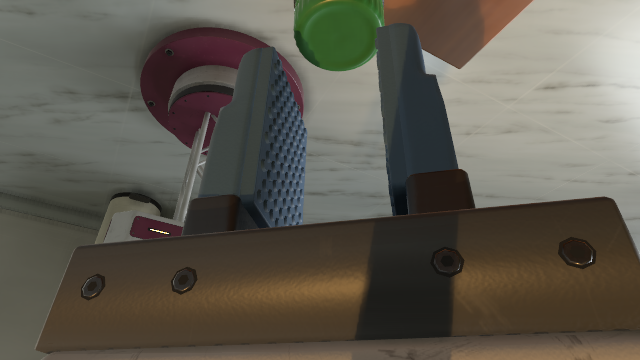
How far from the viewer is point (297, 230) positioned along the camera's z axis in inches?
2.79

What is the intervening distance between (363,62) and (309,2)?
29mm

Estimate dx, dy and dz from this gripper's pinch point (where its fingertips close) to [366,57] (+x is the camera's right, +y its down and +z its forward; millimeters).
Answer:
(11, -14, 17)

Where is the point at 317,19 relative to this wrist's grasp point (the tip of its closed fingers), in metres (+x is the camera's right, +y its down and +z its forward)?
(-0.006, -0.023, 0.006)

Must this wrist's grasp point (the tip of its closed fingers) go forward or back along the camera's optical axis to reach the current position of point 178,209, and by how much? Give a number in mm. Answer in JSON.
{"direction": "forward", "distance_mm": 1089}

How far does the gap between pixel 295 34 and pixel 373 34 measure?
0.026 meters

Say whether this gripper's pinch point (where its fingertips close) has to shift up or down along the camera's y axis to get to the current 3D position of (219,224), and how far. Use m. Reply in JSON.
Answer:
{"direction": "down", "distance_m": 0.038}

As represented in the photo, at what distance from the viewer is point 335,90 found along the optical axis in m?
1.441

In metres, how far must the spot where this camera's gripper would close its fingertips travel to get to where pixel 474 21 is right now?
0.303

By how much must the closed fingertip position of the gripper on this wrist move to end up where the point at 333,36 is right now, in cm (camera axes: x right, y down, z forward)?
(-0.1, -2.0, 1.1)

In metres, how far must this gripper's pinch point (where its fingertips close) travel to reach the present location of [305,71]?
1.293

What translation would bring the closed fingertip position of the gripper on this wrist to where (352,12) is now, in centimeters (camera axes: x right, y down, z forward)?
(0.5, -2.5, 0.4)

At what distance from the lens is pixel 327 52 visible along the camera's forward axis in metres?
0.145

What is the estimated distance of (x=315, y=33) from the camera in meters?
0.138

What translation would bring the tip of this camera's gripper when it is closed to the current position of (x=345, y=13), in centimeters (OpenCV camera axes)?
(0.3, -2.4, 0.4)

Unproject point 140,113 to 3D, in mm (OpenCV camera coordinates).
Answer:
(-679, -251, 1560)

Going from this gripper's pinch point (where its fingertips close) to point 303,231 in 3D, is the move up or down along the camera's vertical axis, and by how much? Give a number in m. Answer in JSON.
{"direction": "down", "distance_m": 0.038}

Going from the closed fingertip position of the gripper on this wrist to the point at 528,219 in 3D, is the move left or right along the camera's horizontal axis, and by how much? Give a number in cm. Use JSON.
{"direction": "right", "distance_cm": 2.7}

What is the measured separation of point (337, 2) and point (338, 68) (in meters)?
0.026

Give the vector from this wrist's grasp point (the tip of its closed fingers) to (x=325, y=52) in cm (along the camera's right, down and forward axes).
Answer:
(-0.3, -1.6, 1.7)
